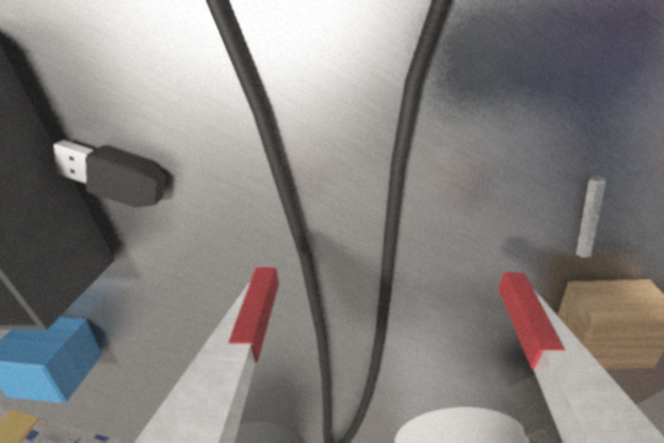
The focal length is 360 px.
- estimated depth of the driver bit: 13.1 cm
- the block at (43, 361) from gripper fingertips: 16.4 cm
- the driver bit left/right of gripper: right
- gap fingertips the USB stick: 10.2 cm
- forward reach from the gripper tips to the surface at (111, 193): 2.5 cm
